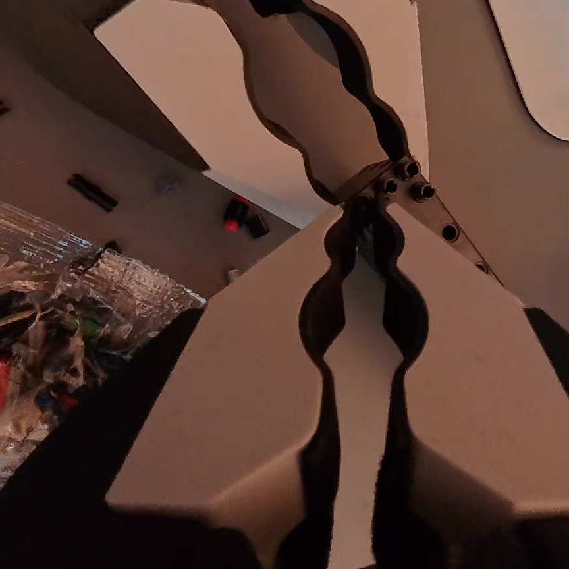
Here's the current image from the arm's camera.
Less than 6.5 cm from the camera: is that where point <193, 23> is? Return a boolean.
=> false
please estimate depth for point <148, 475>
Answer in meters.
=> ~0.071 m
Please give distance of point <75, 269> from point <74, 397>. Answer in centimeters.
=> ~4.2 cm
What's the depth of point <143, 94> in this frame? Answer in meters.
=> ~0.127 m
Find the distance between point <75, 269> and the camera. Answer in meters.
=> ~0.190 m
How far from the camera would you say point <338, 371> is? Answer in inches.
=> ~8.4 in
